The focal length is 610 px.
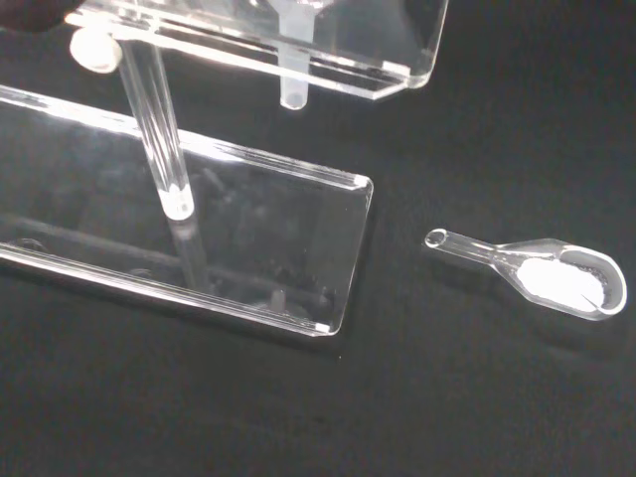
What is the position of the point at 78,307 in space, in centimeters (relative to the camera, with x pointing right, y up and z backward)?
(-12.0, -3.4, -30.3)

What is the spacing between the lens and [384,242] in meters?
0.33

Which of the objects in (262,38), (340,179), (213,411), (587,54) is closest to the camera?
(262,38)

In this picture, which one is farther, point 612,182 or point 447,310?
point 612,182

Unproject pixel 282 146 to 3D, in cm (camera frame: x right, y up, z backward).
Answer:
(-2.2, 5.5, -35.6)

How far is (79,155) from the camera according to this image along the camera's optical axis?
13.34 inches

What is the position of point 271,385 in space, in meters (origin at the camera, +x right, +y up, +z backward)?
(-0.024, -0.071, -0.295)

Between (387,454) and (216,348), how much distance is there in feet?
0.32

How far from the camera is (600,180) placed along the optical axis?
1.200 ft

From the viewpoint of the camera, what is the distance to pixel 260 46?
6.04 inches

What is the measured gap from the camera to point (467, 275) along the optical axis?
13.01 inches

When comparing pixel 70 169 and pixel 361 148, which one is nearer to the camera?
pixel 70 169

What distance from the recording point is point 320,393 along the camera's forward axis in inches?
11.64

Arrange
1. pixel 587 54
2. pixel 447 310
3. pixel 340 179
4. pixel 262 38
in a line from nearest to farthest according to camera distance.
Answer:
pixel 262 38 < pixel 447 310 < pixel 340 179 < pixel 587 54

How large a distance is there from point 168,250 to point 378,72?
0.20 meters

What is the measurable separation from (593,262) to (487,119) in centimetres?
11.0

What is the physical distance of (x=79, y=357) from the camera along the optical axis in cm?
29.3

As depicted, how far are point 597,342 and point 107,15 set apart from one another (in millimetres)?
281

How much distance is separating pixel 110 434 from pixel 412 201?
7.79 inches

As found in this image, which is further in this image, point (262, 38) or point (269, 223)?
point (269, 223)

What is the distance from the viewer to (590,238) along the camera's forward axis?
348 millimetres

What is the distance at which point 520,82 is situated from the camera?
0.39 metres

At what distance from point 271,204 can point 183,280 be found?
6.4 centimetres
